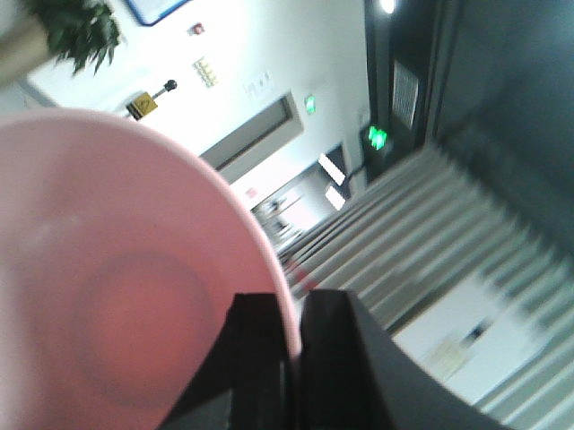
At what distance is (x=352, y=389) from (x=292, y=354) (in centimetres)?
1.5

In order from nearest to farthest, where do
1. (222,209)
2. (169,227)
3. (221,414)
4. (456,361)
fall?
(221,414), (222,209), (169,227), (456,361)

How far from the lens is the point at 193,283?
15.4cm

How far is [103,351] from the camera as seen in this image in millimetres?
154

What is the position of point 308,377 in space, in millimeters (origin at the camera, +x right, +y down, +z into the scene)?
(5, 34, 87)

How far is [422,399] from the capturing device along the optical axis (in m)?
0.070

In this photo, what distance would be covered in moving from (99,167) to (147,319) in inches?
2.29

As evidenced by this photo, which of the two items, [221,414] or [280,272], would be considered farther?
[280,272]

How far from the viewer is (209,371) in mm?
84

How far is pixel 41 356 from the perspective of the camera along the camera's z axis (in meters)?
0.150

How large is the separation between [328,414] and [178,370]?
0.087m

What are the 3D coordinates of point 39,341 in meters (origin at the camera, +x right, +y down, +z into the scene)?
(-0.083, 0.046, 0.151)

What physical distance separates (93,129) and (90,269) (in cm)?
6.3

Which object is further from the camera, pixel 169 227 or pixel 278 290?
pixel 169 227

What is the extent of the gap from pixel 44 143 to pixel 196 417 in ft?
0.266

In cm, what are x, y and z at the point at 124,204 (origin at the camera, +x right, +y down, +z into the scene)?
(-5.2, 0.0, 14.3)

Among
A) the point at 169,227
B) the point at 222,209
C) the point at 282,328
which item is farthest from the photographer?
the point at 169,227

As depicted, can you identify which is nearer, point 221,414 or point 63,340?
point 221,414

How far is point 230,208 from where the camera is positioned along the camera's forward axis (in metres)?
0.119

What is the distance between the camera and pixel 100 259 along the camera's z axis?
156 mm

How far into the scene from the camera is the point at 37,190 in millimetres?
129

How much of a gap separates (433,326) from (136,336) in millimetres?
2969

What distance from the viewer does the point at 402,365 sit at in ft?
0.259
